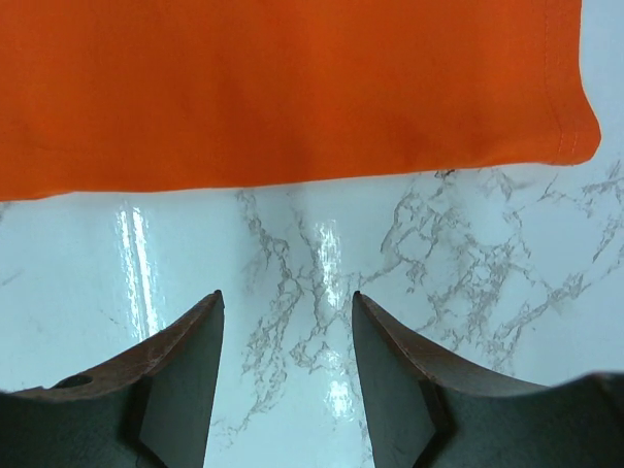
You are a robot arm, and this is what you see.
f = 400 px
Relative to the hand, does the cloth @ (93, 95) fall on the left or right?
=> left
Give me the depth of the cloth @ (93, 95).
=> 182 mm
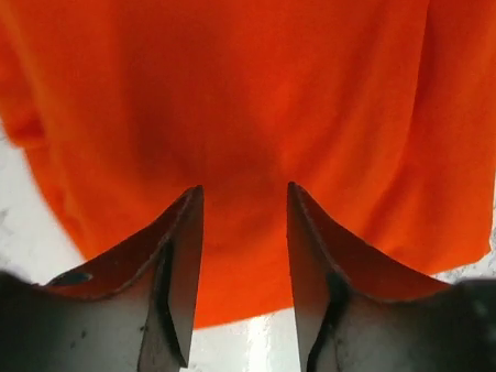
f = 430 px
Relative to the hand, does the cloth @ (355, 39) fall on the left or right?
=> right
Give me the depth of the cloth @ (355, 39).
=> 155 mm
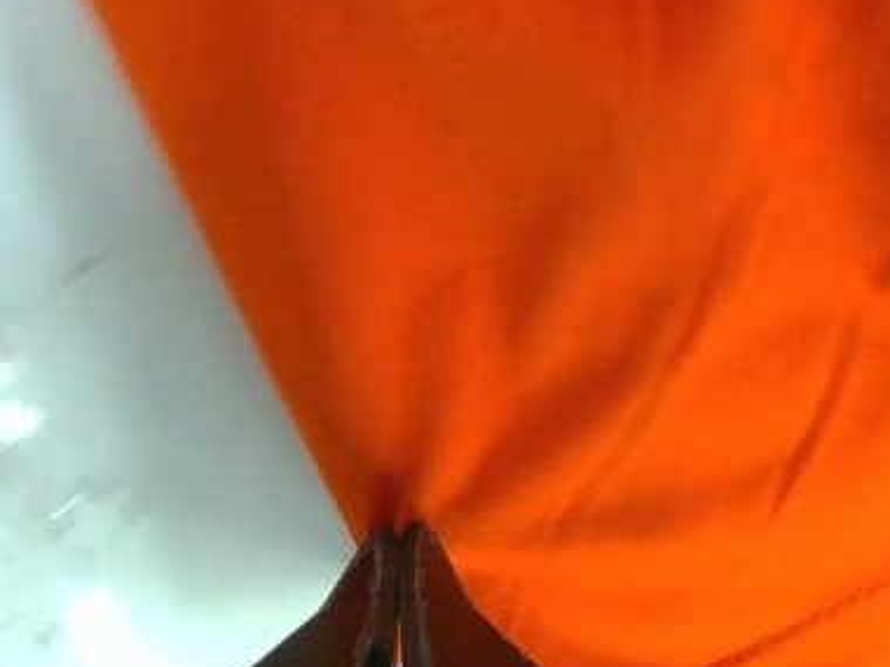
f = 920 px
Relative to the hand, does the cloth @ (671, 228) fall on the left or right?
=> right
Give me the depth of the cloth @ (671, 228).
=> 130 mm
